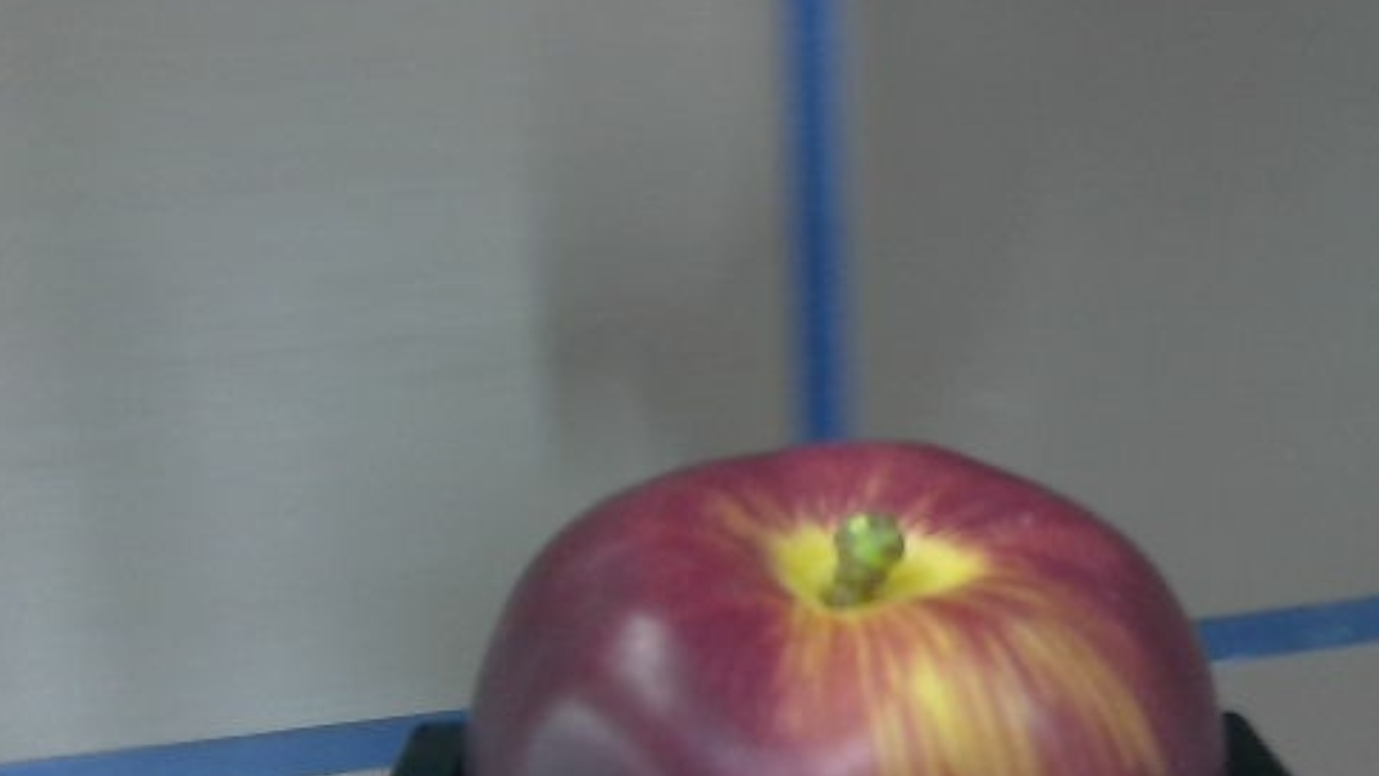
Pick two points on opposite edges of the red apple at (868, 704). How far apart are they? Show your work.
Real size ≈ 8.2 cm
Edge pixels: (473, 704), (1215, 704)
Size in pixels = 1215 - 473 = 742 px
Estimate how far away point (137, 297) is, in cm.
25.2
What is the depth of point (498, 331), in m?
0.26
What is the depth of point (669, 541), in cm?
14.7
